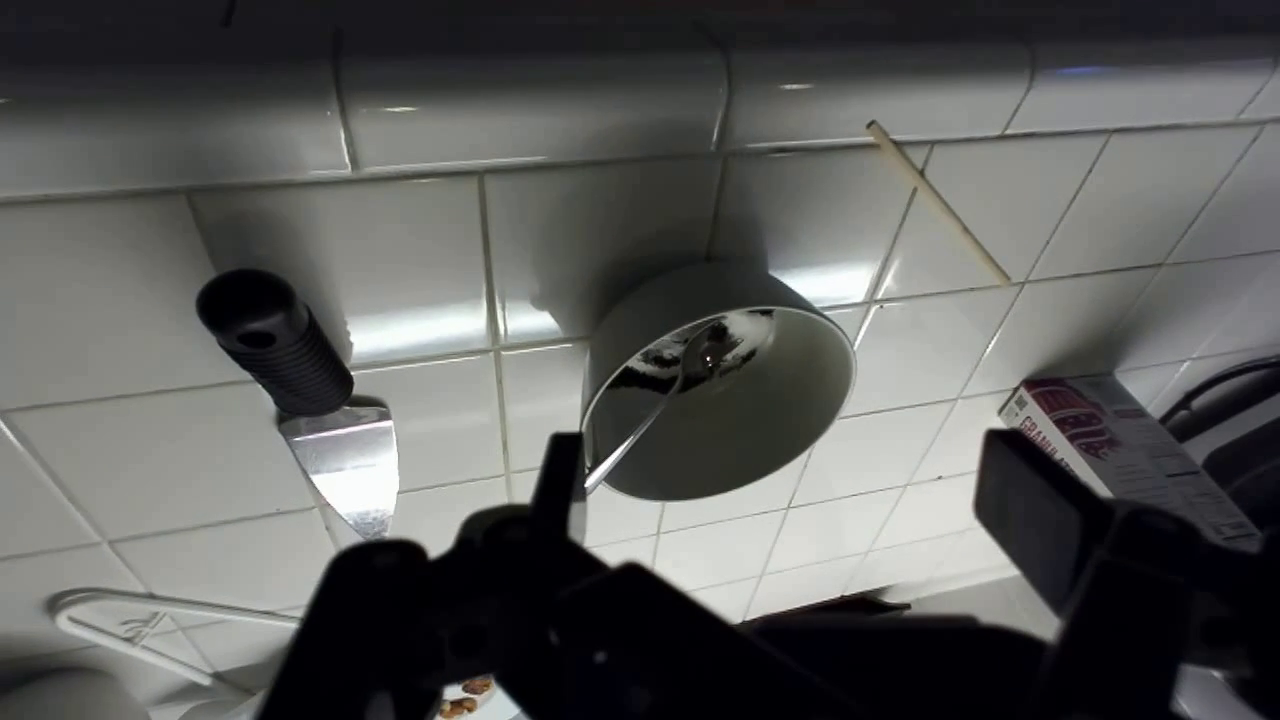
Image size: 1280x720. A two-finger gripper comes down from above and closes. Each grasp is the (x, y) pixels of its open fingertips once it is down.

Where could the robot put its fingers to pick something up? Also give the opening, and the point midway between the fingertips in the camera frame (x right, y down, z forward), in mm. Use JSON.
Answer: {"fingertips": [[197, 363], [377, 294]], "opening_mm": 82, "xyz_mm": [-150, -15, 308]}

